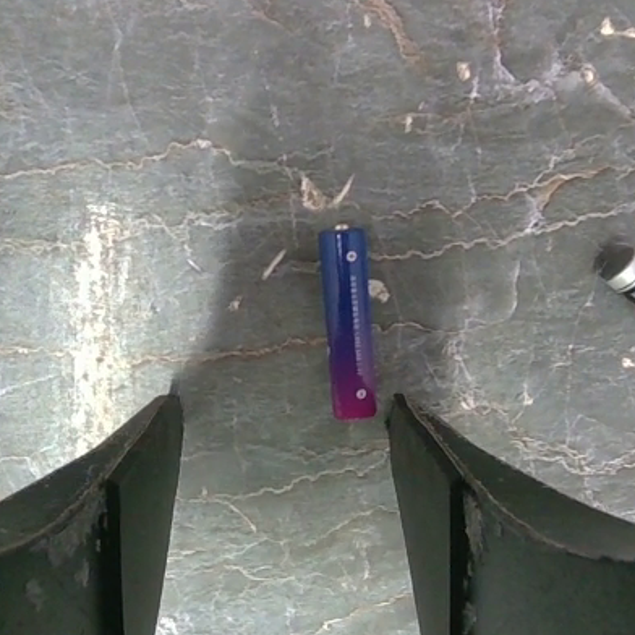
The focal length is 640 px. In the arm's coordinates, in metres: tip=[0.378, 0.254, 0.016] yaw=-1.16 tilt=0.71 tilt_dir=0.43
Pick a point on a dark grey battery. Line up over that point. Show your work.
Dark grey battery: at (626, 268)
Going straight down, the gripper lands at: (284, 406)
Gap right in the picture ≈ 0.074 m
Gap up in the picture ≈ 0.034 m
Picture right, in the arm's axes = (cos(yaw), sin(yaw)) = (cos(-1.16), sin(-1.16)) = (0.399, -0.917)
Picture up, in the arm's axes = (-sin(yaw), cos(yaw)) = (0.917, 0.399)
Move = gap right × picture right + gap up × picture up = 0.074 × (0.399, -0.917) + 0.034 × (0.917, 0.399) = (0.061, -0.054) m
Goal = tip + move = (0.378, 0.254) + (0.061, -0.054) = (0.439, 0.200) m
Distance to move = √(0.061² + (-0.054)²) = 0.081 m
Already lined up (within 0.02 m)? 0.081 ≥ 0.02, so no
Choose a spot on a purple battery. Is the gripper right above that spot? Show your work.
Purple battery: at (345, 243)
Going straight down, the gripper lands at: (284, 406)
Gap right in the picture ≈ 0.014 m
Gap up in the picture ≈ 0.039 m
Picture right, in the arm's axes = (cos(yaw), sin(yaw)) = (cos(-1.16), sin(-1.16)) = (0.399, -0.917)
Picture up, in the arm's axes = (-sin(yaw), cos(yaw)) = (0.917, 0.399)
Move = gap right × picture right + gap up × picture up = 0.014 × (0.399, -0.917) + 0.039 × (0.917, 0.399) = (0.041, 0.003) m
Goal = tip + move = (0.378, 0.254) + (0.041, 0.003) = (0.419, 0.257) m
Distance to move = √(0.041² + 0.003²) = 0.041 m
Lined up (within 0.02 m)? 0.041 ≥ 0.02, so no
